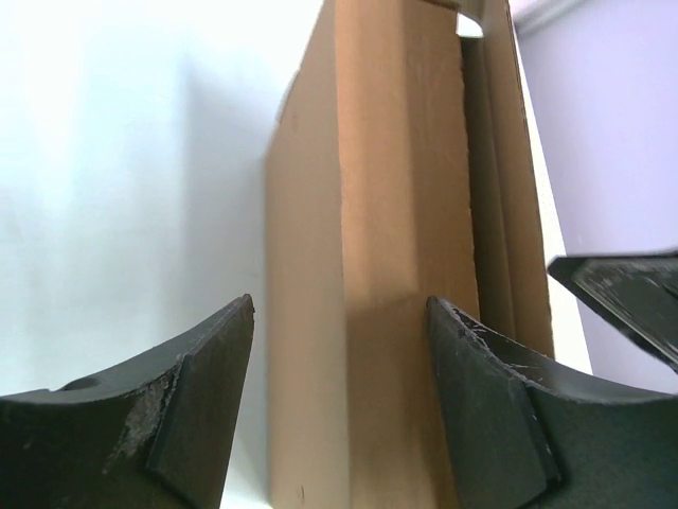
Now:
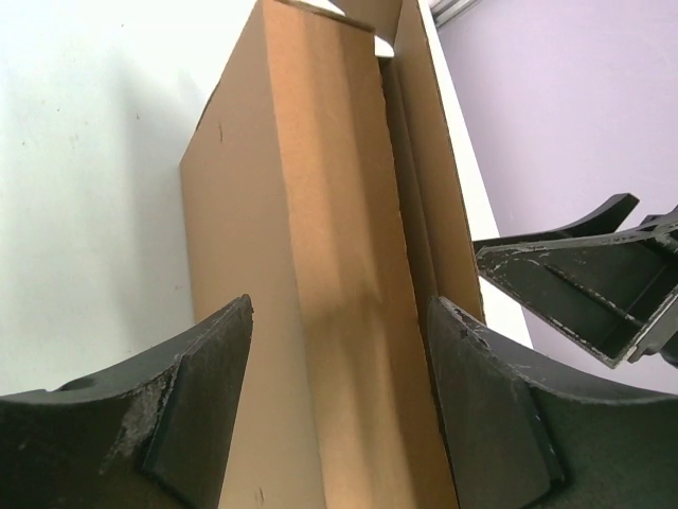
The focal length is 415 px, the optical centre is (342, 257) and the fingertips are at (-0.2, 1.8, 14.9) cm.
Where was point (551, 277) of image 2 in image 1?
[670, 300]
